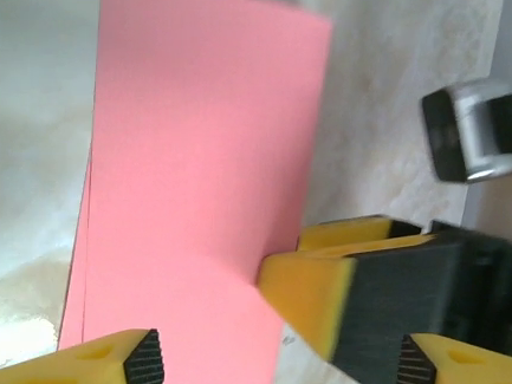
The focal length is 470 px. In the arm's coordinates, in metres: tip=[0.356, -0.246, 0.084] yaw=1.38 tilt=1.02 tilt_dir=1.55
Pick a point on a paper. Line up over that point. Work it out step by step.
Paper: at (202, 169)
Where the gripper would land: (66, 265)
Gap right in the picture ≈ 0.053 m
Gap up in the picture ≈ 0.016 m
Picture right, in the arm's axes = (cos(yaw), sin(yaw)) = (cos(1.38), sin(1.38)) = (0.190, 0.982)
Picture up, in the arm's axes = (-sin(yaw), cos(yaw)) = (-0.982, 0.190)
Move = gap right × picture right + gap up × picture up = 0.053 × (0.190, 0.982) + 0.016 × (-0.982, 0.190) = (-0.006, 0.055) m
New position = tip + move = (0.356, -0.246) + (-0.006, 0.055) = (0.350, -0.191) m
Length of the move = √((-0.006)² + 0.055²) = 0.055 m
Already lined up (within 0.02 m)? 0.055 ≥ 0.02, so no
